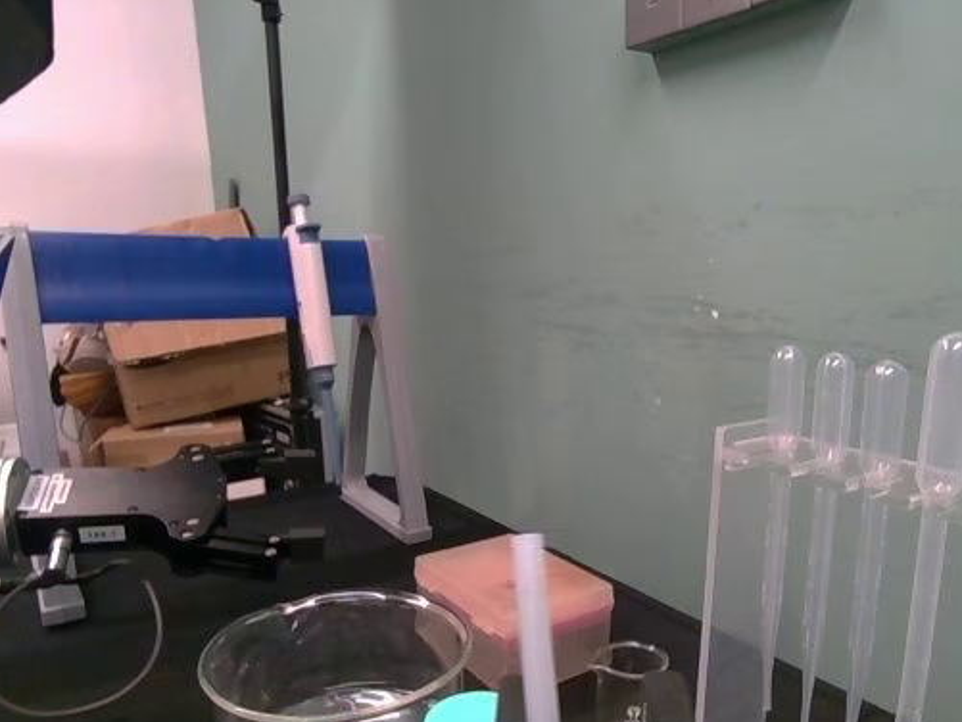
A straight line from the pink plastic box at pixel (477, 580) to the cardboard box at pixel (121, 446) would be 156.9 cm long.
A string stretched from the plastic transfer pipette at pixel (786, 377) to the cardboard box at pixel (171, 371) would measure 180.1 cm.
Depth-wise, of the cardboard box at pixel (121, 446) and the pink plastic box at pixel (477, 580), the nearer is the pink plastic box.
